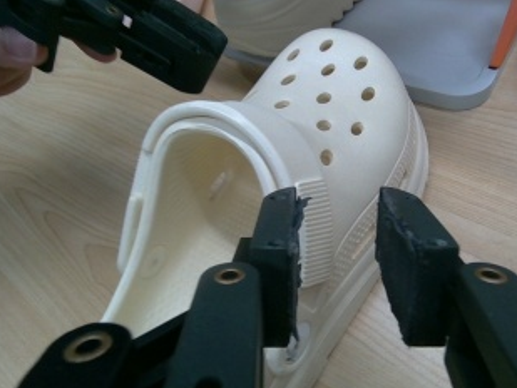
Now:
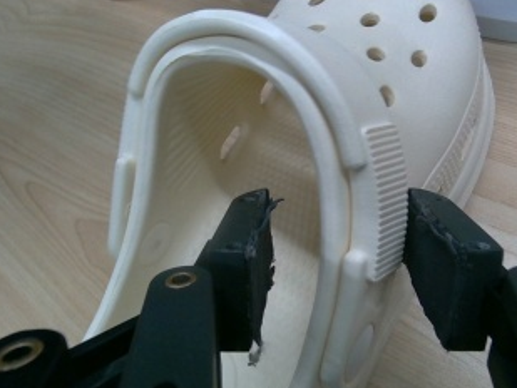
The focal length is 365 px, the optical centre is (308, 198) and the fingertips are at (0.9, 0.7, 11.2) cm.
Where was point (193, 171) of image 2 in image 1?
[186, 207]
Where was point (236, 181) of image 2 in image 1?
[220, 216]
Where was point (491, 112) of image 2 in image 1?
[424, 167]
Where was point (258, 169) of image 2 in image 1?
[239, 207]
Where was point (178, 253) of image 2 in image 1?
[170, 271]
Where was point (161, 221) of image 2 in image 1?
[159, 245]
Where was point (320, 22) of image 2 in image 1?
[287, 98]
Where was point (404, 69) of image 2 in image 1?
[344, 136]
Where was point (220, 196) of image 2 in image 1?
[206, 227]
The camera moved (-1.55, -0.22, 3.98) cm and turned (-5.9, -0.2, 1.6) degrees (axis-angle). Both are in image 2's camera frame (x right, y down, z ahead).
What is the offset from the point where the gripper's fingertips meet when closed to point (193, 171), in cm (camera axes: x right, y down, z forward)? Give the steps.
In image 1: (186, 207)
Lens distortion: small
Without the rotation = (186, 207) rotated by (5.9, 0.2, -1.6) degrees = (187, 173)
Parallax in x = 187 - 193 = -6 px, too small to triangulate
Estimated depth: about 14.6 cm
Right of the camera = (x - centre x) * depth / focal length = (193 - 308) * 14.6 / 365 = -4.6 cm
Down from the camera = (y - centre y) * depth / focal length = (171 - 198) * 14.6 / 365 = -1.1 cm
Offset = (right, down, depth) - fingertips = (-4.6, -1.1, 14.6) - (0.9, 0.7, 11.2) = (-5.5, -1.8, 3.4) cm
Is that point where the fingertips would close? no
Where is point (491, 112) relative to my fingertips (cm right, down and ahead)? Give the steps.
In image 1: (424, 167)
Lens distortion: small
Without the rotation = (424, 167) rotated by (5.9, 0.2, -1.6) degrees = (426, 125)
Parallax in x = 426 - 491 = -65 px
Pixels from centre = 426 - 308 = 118 px
Depth = (focal length * move right - pixels from centre * move ahead) / parallax = (365 * (-1.55) - 118 * 3.98) / (-65) = (-565.75 - 469.64) / (-65) = -1035.39 / (-65) = 15.9 cm
Right of the camera = (x - centre x) * depth / focal length = (491 - 308) * 15.9 / 365 = 8.0 cm
Down from the camera = (y - centre y) * depth / focal length = (112 - 198) * 15.9 / 365 = -3.7 cm
Offset = (right, down, depth) - fingertips = (8.0, -3.7, 15.9) - (0.9, 0.7, 11.2) = (7.1, -4.4, 4.7) cm
Is that point where the fingertips would close? no
